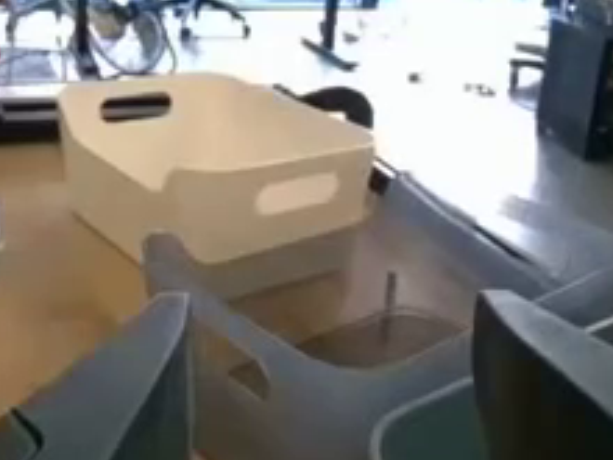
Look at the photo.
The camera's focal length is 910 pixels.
Operator: Estimate the distance from the camera to the spot at (586, 255).
Robot: 42.5 centimeters.
Operator: The spot at (586, 255) from the spot at (218, 1), distance?
Robot: 395.7 centimeters.
Operator: Depth estimate for the spot at (118, 98), please.
Robot: 62.8 centimeters.
Operator: Need depth of the spot at (252, 433) from the camera.
Robot: 34.4 centimeters.
Operator: Which is further into the scene, the spot at (20, 433) or the spot at (505, 65)?
Robot: The spot at (505, 65).
Operator: I want to know how far the spot at (505, 65) is from the spot at (252, 433).
Robot: 432.9 centimeters.
Operator: Is the spot at (530, 238) or is the spot at (218, 1) the farther one from the camera?
Robot: The spot at (218, 1).
